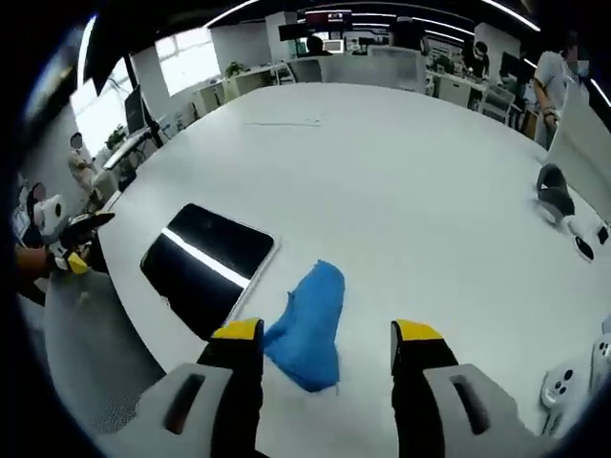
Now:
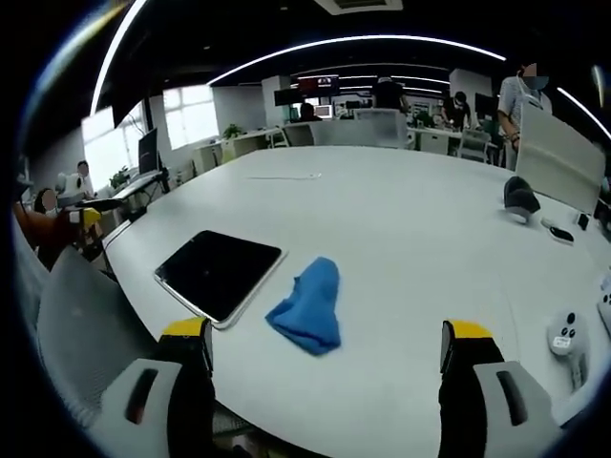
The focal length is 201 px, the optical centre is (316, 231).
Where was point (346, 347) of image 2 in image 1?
[343, 382]
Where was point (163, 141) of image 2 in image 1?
[159, 91]
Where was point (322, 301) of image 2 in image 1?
[320, 328]
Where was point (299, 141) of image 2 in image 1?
[306, 77]
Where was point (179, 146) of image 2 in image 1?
[177, 91]
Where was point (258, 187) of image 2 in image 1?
[254, 137]
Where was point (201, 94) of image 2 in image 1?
[199, 37]
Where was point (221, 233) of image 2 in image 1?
[206, 208]
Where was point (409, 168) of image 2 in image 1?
[433, 121]
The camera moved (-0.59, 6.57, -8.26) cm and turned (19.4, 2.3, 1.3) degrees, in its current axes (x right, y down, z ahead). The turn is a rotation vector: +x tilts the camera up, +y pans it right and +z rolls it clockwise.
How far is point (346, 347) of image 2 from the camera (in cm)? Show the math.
In image 1: (343, 382)
Lens distortion: too large to triangulate
Depth by eye ≈ 17.7 cm
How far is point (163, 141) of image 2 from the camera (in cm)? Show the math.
In image 1: (159, 91)
Lens distortion: too large to triangulate
Depth by eye ≈ 313.8 cm
